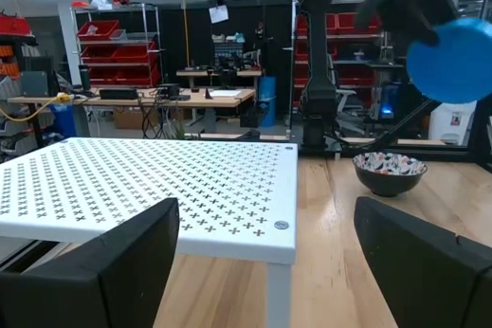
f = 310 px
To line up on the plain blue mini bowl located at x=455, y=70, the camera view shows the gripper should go up.
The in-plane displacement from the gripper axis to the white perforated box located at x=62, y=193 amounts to 16.3cm left and 5.9cm down.
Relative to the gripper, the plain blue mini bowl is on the right.
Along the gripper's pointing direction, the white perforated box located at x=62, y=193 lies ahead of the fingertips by 13.5cm.
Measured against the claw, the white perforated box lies left.
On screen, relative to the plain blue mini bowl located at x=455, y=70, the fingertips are lower.
